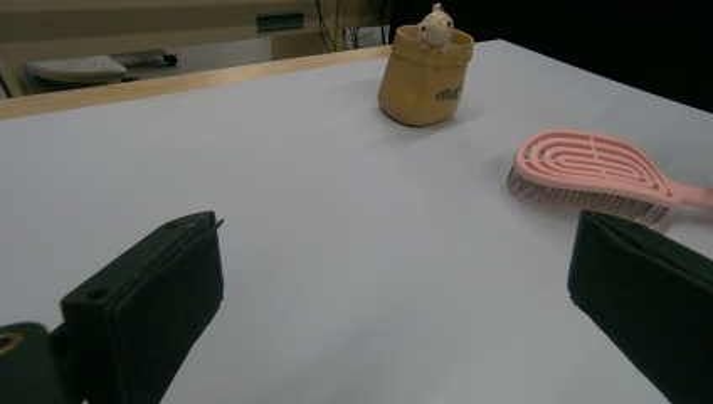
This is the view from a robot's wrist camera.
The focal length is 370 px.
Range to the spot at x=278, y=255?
21.5 cm

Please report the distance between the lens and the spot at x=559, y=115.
42.0 cm

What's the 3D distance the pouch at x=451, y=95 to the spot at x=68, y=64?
181.6 cm

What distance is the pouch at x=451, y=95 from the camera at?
34.8 cm

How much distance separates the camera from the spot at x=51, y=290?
18.1 cm

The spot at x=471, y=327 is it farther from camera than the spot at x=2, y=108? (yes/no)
no

